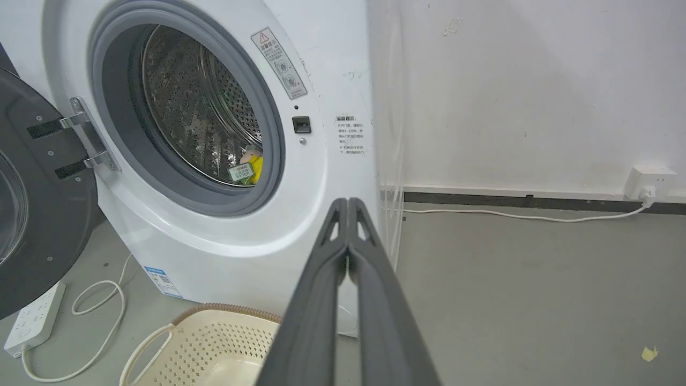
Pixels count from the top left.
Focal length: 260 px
[request] Does the gap between the lens and point (258,253) exceed 80 centimeters? Return a boolean.
[reply] False
[request] Does the gap between the lens and point (65,257) exceed 100 centimeters? Return a boolean.
[reply] False
[request] Does the gap between the lens and point (93,105) exceed 21 centimeters? Return a boolean.
[reply] True
[request] Does the gap between the lens and point (112,17) exceed 20 centimeters? Return a boolean.
[reply] True
